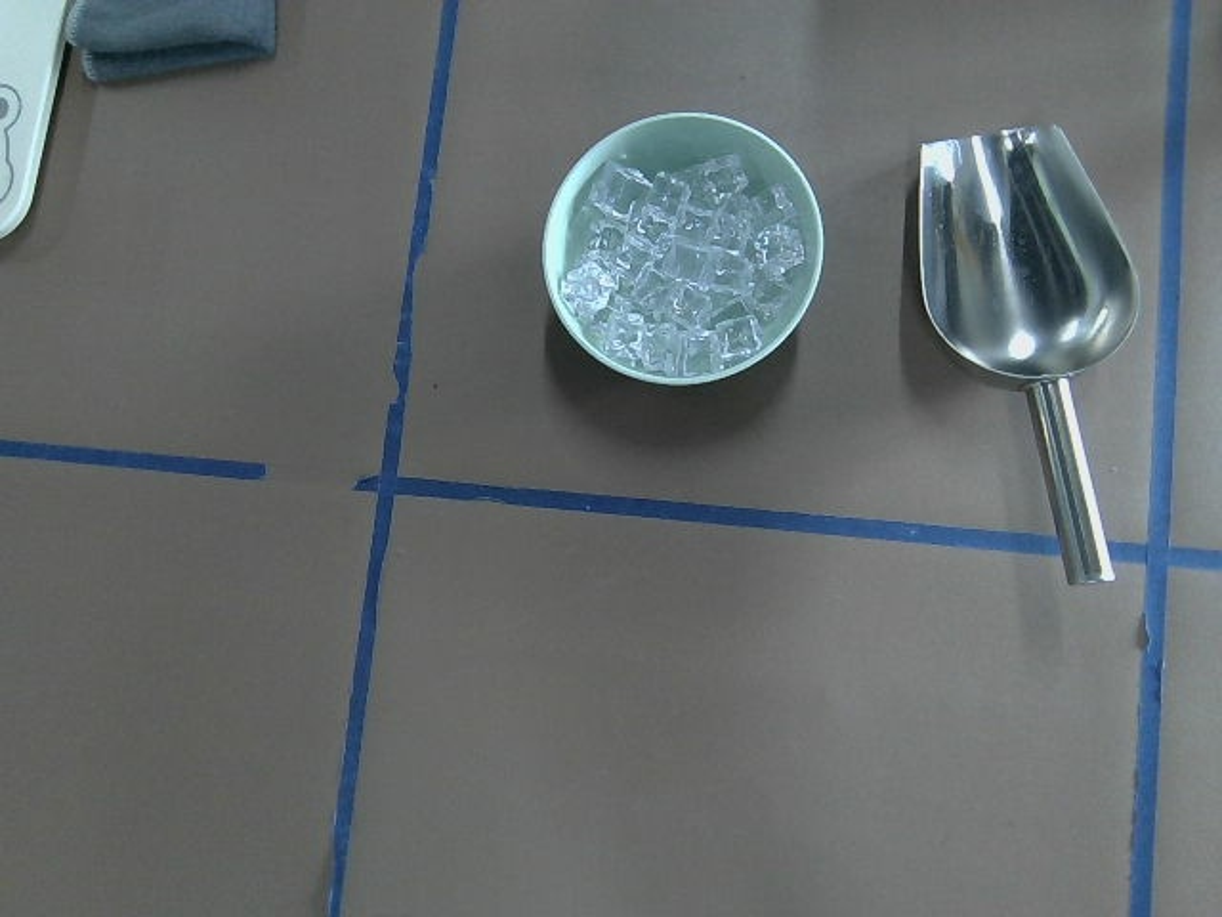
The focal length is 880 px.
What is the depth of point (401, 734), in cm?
47.5
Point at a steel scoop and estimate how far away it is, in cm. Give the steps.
Location: (1028, 281)
Endpoints: (990, 375), (1137, 302)
Size in the image = sqrt((1137 - 990)^2 + (375 - 302)^2) = 164 px
Actual size: about 7.5 cm
Distance = focal length * actual size / size in the image = 880 * 7.5 / 164 = 40.2 cm
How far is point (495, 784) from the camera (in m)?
0.467
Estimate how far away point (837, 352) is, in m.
0.470
